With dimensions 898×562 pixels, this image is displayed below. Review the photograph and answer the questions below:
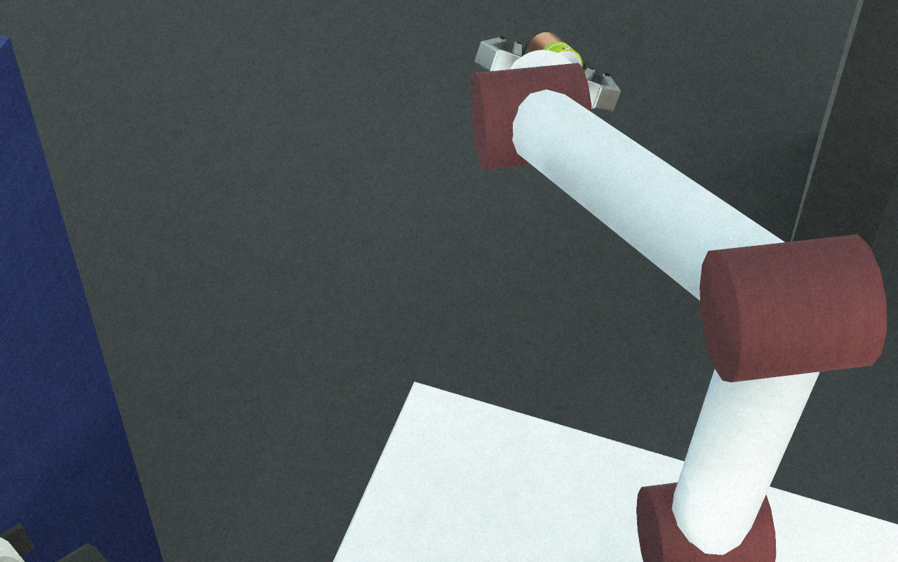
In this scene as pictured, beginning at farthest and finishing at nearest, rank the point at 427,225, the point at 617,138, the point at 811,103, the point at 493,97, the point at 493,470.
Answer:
the point at 811,103
the point at 427,225
the point at 493,470
the point at 493,97
the point at 617,138

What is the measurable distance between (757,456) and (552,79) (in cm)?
32.1

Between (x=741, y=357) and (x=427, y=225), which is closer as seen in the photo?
(x=741, y=357)

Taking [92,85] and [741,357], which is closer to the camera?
[741,357]

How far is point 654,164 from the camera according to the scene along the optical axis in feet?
2.835

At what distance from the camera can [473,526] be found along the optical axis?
1.185 metres

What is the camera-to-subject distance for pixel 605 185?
0.876 m

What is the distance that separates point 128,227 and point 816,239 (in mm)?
1841

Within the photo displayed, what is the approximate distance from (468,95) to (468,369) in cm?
62.2

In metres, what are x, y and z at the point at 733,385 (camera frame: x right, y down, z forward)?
(0.154, 0.056, 0.780)

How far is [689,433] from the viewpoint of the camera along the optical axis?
217.4cm

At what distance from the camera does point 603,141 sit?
906mm

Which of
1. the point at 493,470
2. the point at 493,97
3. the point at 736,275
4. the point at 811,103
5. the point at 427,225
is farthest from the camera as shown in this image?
the point at 811,103

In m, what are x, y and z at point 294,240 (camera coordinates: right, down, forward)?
(-0.259, -0.068, 2.412)

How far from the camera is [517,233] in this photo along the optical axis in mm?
2427

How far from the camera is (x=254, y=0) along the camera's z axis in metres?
2.806

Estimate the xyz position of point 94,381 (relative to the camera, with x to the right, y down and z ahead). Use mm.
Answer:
(-358, 102, 1452)

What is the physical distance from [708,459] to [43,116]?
78.71 inches

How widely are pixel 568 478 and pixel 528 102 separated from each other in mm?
369

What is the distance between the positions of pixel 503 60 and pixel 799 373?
0.518 m

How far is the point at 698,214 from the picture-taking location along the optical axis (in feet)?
2.619

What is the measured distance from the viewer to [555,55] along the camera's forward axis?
3.710ft
